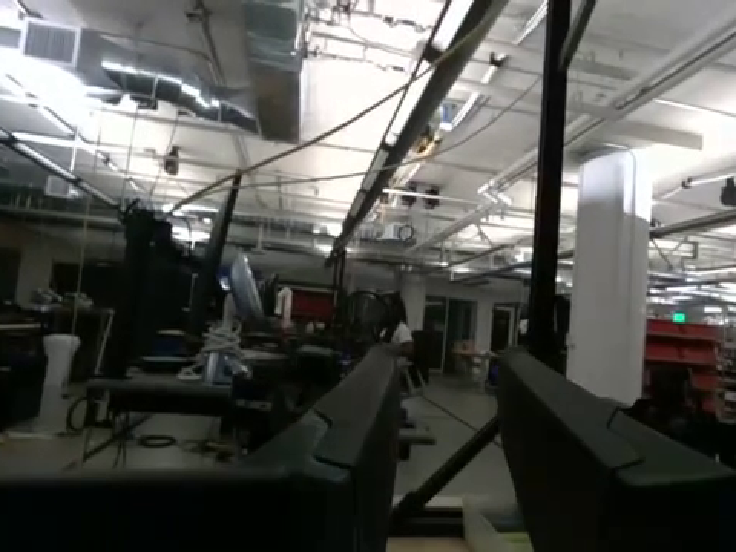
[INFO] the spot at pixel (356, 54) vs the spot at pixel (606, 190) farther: The spot at pixel (606, 190)
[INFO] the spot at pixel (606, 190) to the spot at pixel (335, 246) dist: 2.61 m
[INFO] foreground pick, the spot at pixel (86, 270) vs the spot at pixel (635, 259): The spot at pixel (635, 259)
